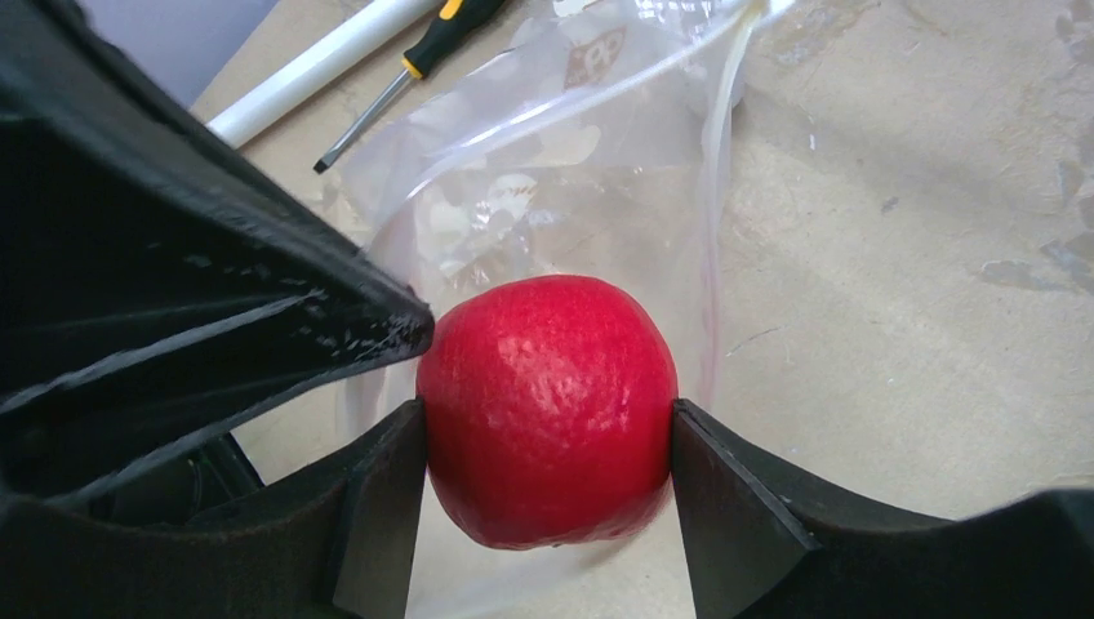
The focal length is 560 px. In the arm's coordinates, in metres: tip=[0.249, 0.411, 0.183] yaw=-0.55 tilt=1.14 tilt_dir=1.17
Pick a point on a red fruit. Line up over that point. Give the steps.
Red fruit: pixel (545, 370)
Spot straight below the gripper: (550, 416)
Offset right in the image ≈ 0.007 m
Offset up in the image ≈ 0.006 m
Image right, in the arm's axes = (cos(yaw), sin(yaw)) = (cos(-0.55), sin(-0.55)) = (0.853, -0.523)
Image up, in the arm's axes = (-sin(yaw), cos(yaw)) = (0.523, 0.853)
Move = offset right × image right + offset up × image up = 0.007 × (0.853, -0.523) + 0.006 × (0.523, 0.853) = (0.009, 0.001) m
Goal = tip + move = (0.249, 0.411) + (0.009, 0.001) = (0.258, 0.412) m
Length of the move = √(0.009² + 0.001²) = 0.009 m
Lined up before moving (within 0.02 m)? 0.009 < 0.02, so yes
